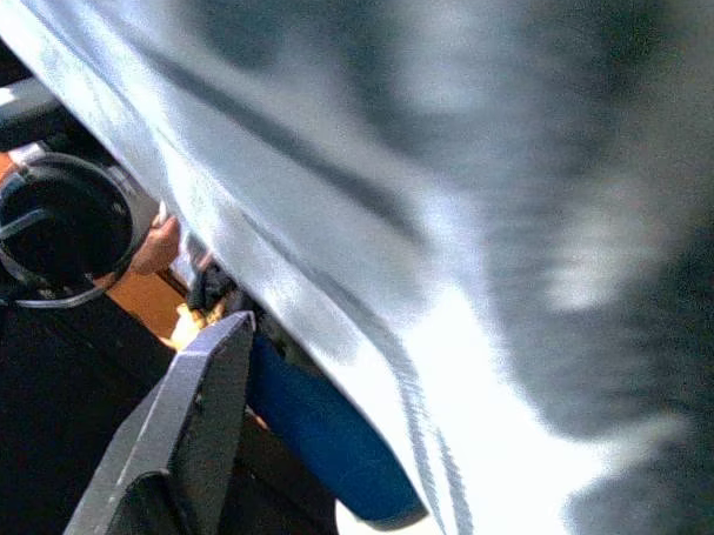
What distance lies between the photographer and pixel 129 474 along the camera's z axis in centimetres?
6.7

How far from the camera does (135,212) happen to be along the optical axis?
0.843ft

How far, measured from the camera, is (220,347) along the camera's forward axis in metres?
0.090

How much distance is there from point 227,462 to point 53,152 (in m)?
0.226

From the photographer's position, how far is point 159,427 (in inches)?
2.91

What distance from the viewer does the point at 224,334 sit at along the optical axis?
95mm

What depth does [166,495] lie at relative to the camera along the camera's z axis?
0.070 metres

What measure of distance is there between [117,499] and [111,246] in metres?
0.214

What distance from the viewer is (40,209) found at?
230 millimetres

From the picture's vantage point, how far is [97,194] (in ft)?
0.781

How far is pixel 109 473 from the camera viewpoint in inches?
2.68

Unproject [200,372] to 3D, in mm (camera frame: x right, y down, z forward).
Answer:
(-27, 18, 83)

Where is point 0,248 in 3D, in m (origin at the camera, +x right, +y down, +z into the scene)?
(-0.176, -0.009, 0.234)

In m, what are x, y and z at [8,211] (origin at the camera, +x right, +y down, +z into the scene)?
(-0.168, -0.027, 0.229)
